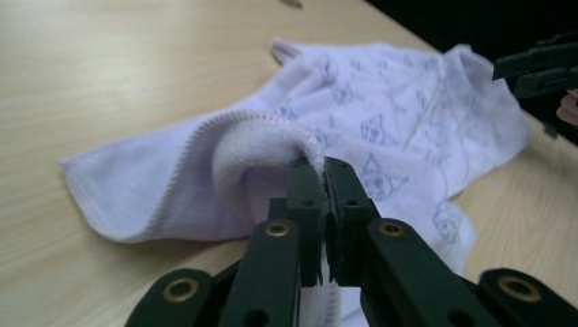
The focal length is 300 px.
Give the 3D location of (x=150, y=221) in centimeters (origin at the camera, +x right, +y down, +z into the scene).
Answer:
(-6.4, 2.7, 13.6)

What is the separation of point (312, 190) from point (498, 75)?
0.371 m

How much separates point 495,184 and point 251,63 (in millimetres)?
309

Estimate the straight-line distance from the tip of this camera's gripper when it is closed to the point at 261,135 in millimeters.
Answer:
27

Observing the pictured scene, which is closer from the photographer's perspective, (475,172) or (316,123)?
(316,123)

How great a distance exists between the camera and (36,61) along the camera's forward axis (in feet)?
0.716

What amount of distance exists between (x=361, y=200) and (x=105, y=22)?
0.314m

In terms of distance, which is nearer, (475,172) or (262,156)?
(262,156)

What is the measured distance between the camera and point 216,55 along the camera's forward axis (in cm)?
30.9

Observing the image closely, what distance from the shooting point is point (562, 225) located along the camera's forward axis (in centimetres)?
32.8

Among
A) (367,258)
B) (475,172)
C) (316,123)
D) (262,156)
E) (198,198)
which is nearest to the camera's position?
(367,258)

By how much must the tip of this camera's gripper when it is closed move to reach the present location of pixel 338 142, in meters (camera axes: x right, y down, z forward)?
(0.028, -0.024, 0.111)

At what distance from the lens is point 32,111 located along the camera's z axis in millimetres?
190

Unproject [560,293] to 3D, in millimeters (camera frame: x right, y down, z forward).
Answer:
(233, 111, 253)

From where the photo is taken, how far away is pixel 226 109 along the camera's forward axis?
257mm

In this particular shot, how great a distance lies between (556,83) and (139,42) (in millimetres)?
419

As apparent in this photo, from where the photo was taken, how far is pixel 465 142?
35.2 centimetres

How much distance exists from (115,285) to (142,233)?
0.105ft

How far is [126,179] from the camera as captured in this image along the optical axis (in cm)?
17.7

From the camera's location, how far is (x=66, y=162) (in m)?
0.173

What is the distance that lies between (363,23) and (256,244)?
0.586m

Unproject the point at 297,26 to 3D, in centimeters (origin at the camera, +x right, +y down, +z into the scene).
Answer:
(1.3, -20.3, 43.7)

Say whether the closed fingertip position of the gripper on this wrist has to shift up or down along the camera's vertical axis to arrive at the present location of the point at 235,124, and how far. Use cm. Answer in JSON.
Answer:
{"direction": "up", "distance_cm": 2.3}

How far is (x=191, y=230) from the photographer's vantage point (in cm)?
15.8

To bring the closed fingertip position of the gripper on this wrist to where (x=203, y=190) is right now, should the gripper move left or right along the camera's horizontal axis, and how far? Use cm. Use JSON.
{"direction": "left", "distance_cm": 5.0}

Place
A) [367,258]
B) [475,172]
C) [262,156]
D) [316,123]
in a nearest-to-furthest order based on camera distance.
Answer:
[367,258]
[262,156]
[316,123]
[475,172]

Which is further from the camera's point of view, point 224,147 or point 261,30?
point 261,30
